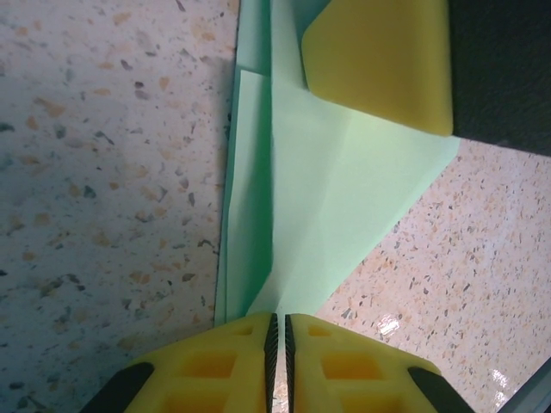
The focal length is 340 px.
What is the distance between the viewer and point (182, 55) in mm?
71

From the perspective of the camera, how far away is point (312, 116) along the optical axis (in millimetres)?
90

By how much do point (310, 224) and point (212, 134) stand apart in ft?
0.126

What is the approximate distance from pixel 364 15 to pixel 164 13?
0.040 meters

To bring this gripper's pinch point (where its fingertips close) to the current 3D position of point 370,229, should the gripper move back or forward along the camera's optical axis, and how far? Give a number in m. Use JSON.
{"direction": "forward", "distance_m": 0.019}

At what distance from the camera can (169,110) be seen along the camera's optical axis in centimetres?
7.1

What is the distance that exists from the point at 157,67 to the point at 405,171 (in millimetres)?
86

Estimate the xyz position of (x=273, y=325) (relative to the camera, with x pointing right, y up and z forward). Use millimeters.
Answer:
(-1, -30, 83)

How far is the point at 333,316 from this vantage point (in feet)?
0.359

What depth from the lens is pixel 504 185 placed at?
6.38 inches

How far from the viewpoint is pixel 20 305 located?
0.204ft

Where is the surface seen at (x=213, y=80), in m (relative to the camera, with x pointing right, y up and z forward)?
(-0.014, 0.028, 0.076)

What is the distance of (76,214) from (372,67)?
0.209 feet

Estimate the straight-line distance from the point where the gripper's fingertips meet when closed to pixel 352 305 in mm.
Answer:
32

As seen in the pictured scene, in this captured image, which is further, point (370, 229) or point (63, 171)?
point (370, 229)

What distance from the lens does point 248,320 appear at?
0.082m

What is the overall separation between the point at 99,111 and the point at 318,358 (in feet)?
0.210

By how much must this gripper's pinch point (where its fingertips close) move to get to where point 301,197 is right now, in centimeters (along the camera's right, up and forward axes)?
(0.6, 3.7, 0.1)

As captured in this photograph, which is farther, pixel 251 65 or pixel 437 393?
pixel 251 65

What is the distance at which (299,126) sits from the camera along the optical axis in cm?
8.8

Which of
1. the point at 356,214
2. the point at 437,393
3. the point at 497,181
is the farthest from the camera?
the point at 497,181

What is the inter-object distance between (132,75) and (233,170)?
0.098 feet

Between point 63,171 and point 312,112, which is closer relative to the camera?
point 63,171

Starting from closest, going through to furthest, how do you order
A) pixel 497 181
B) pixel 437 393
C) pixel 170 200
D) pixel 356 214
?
pixel 437 393, pixel 170 200, pixel 356 214, pixel 497 181

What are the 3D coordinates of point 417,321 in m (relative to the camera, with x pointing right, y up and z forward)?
(0.059, -0.048, 0.138)

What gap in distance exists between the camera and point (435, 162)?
0.413ft

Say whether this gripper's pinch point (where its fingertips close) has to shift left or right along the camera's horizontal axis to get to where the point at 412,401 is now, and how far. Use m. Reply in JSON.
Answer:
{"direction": "right", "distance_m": 0.020}
